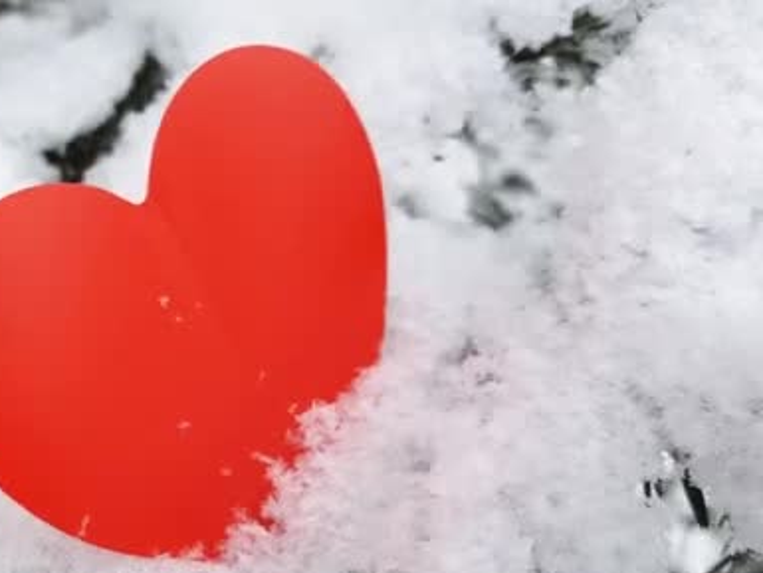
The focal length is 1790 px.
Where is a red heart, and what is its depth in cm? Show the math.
Pixel: (169, 314)
Opposite edges: (2, 488), (351, 108)
Size in the image = sqrt((351 - 2)^2 + (488 - 108)^2) = 516 px
True size ≈ 7.5 cm
Distance = focal length * true size / size in the image = 1790 * 7.5 / 516 = 26.0 cm
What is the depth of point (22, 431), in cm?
25.5
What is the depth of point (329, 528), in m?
0.28
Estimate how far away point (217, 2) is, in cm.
34.1
